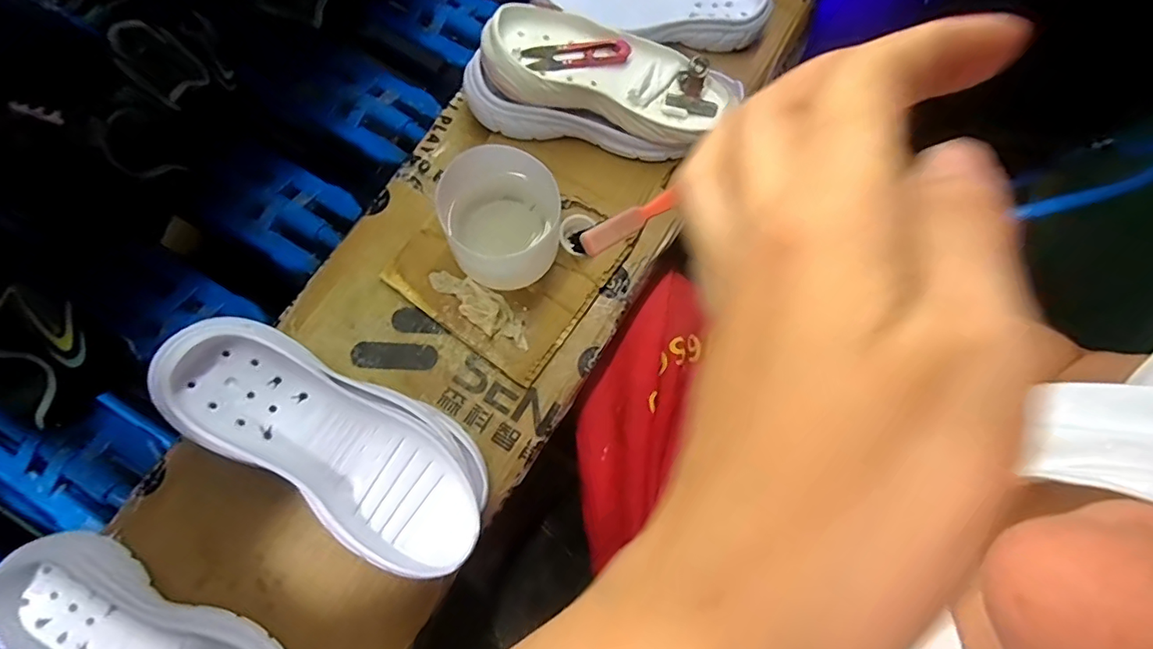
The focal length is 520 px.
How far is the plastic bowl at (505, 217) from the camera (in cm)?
43.2
